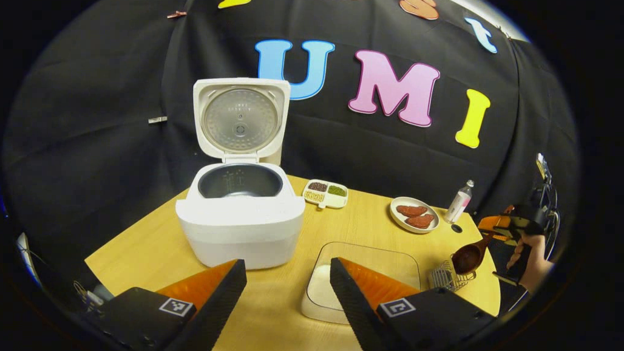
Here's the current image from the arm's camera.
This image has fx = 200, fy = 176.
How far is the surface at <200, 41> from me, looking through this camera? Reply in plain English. I'd say 23.4 inches.
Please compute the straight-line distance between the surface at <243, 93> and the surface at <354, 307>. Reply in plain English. 18.9 inches or so.
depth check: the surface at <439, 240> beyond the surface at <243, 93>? yes
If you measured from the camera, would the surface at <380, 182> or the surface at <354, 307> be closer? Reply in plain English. The surface at <354, 307> is closer to the camera.
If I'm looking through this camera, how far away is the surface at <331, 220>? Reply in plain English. 22.6 inches, roughly.
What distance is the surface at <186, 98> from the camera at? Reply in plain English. Looks like 29.3 inches.
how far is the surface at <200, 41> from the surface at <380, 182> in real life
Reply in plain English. Roughly 44.7 inches.
